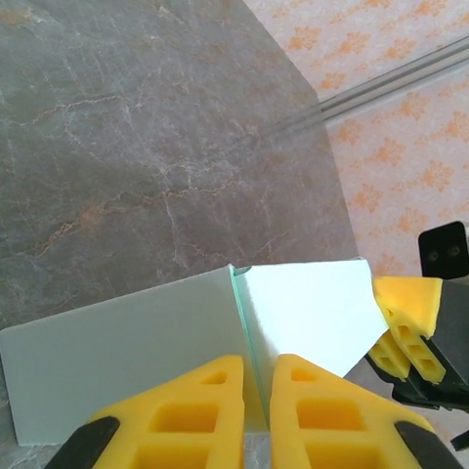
Operator: How far off is the box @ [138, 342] from the hand's fingertips, in millimetres? Format: JSON
Robot: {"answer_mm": 37}
